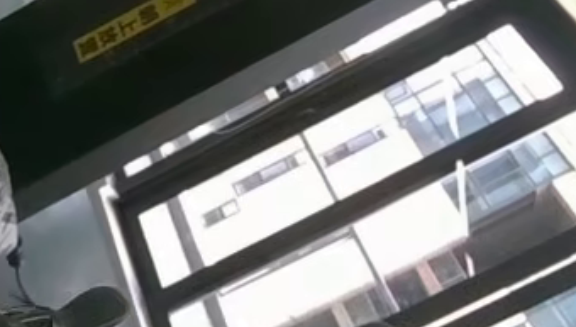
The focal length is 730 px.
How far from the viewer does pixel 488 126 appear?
3.019m

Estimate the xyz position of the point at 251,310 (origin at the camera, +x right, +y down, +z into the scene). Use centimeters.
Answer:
(-16.1, 62.6, 310.7)

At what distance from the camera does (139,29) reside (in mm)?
520

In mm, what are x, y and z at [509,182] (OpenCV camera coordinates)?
(840, 72, 2910)

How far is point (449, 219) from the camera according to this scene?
2.942 meters

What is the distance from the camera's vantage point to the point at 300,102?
10.944 feet

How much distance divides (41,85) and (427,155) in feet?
8.673

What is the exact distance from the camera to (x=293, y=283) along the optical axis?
10.128 ft

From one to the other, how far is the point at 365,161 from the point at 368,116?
210 millimetres

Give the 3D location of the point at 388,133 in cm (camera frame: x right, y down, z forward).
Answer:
(41.9, -13.0, 317.0)

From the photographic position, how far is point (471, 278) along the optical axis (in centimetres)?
278.4

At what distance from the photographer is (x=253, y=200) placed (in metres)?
3.282

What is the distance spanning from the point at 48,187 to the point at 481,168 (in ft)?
8.598

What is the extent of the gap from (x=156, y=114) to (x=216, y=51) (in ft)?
0.195

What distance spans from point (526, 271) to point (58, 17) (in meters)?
2.465

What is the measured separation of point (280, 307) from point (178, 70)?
2.655 m

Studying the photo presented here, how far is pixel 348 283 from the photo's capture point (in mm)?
3003

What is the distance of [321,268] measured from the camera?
307.1 cm
